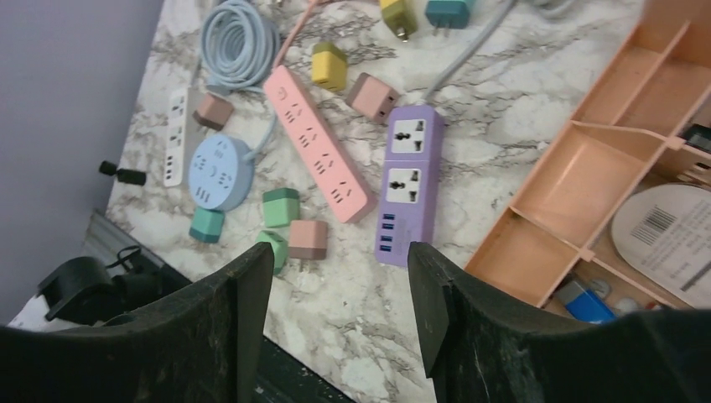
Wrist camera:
Q: Which way should I jog the tool to line it up with the yellow plug at (x=329, y=60), left or right?
A: Left.
Q: What's the straight-line gap from fingertip to the round blue socket hub at (x=220, y=175)?
A: 40.5 centimetres.
Q: Question for the scene: gripper goes 69 centimetres ahead in its facing direction — is the yellow plug at (x=329, y=60) still beyond it? Write 1 for yes and 0 for no.
A: 0
Q: Should the jaws be shifted right to match up with the purple power strip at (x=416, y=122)? Write 1 for yes and 0 for no.
A: 1
Q: Given the gripper's current pointing direction, how far ahead of the fingertips is the purple power strip?
A: 20.8 centimetres.
